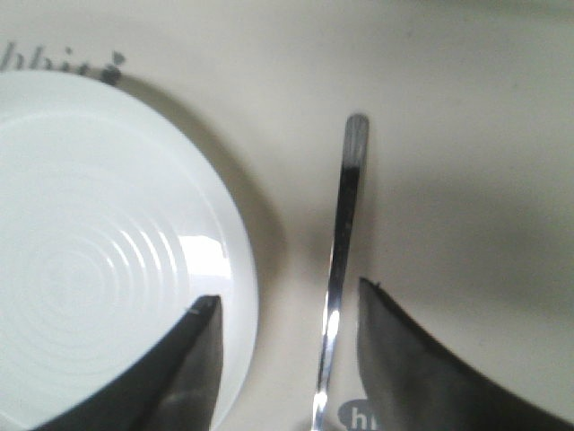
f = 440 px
what depth is the spot at (78, 305) at
A) 422 millimeters
B) 203 millimeters
C) 293 millimeters
D) 141 millimeters
B
From the camera's point of view, is the spot at (410, 259) or the spot at (471, 409) farther away?
A) the spot at (410, 259)
B) the spot at (471, 409)
A
Depth reading at the spot at (530, 46)?
A) 173 millimeters
B) 317 millimeters
A
Estimate the true distance between the spot at (78, 305) and the spot at (204, 97).
A) 53 millimeters
B) 111 millimeters
C) 25 millimeters
D) 12 millimeters
B
Check whether the distance from the camera to the spot at (204, 97) is below 300 millimeters.
A) Yes
B) No
A
